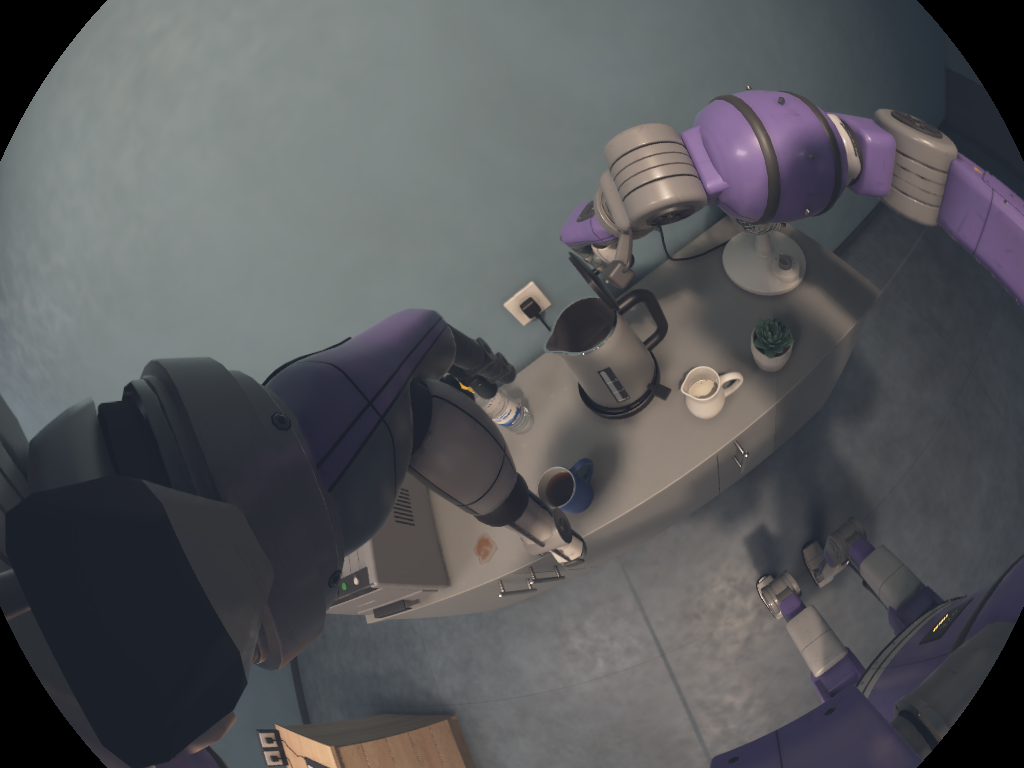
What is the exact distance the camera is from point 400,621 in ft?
5.17

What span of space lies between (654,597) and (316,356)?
4.470ft

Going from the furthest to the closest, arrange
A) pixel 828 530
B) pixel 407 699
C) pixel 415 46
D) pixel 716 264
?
1. pixel 407 699
2. pixel 828 530
3. pixel 716 264
4. pixel 415 46

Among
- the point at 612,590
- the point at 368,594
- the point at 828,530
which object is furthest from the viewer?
the point at 612,590

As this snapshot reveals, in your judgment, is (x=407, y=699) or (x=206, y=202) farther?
(x=407, y=699)

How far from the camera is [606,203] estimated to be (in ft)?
0.86

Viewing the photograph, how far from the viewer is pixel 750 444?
2.140 ft

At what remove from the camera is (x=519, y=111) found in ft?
1.45

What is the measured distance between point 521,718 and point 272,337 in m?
1.73

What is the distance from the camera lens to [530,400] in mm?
816

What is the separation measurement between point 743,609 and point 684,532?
15.50 inches

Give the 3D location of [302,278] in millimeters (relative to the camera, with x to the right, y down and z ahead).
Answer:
(-395, -199, 528)

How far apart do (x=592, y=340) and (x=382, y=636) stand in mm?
2146

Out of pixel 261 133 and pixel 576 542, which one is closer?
pixel 576 542

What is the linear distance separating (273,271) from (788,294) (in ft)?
3.39

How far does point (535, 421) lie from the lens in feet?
2.56

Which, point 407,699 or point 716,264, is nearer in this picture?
point 716,264

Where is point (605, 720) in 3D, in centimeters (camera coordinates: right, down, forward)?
(37.0, 133.2, 81.5)

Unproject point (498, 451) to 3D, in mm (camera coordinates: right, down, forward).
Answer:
(-4, 20, 100)

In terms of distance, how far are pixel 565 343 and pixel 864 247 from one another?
5.944 ft

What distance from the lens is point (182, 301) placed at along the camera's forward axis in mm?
433

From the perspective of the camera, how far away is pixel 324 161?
0.40 m

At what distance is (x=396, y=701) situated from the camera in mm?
1301
